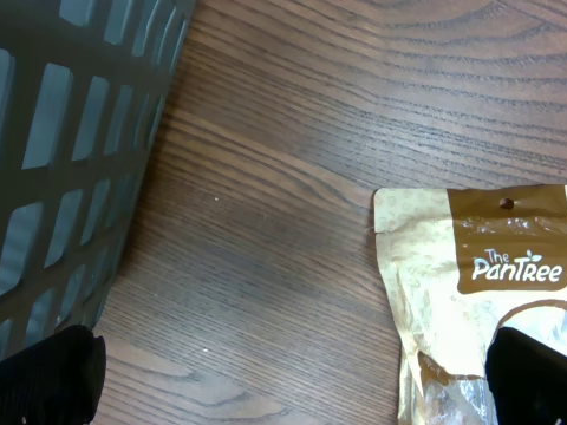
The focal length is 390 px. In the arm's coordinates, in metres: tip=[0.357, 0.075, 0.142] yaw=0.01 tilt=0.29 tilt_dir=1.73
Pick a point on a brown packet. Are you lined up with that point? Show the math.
Brown packet: at (519, 257)
Where the gripper would land: (292, 228)
Offset right in the picture ~ 0.130 m
Offset up in the picture ~ -0.010 m
Picture right, in the arm's axes = (cos(yaw), sin(yaw)) = (cos(0.01), sin(0.01)) = (1.000, 0.010)
Picture up, in the arm's axes = (-sin(yaw), cos(yaw)) = (-0.010, 1.000)
Move = offset right * picture right + offset up * picture up = 0.130 * (1.000, 0.010) + (-0.010) * (-0.010, 1.000) = (0.130, -0.009) m
Goal = tip + move = (0.357, 0.075) + (0.130, -0.009) = (0.487, 0.066) m
Length of the move = sqrt(0.130**2 + (-0.009)**2) = 0.130 m
Lined up (within 0.02 m)? 0.130 >= 0.02, so no
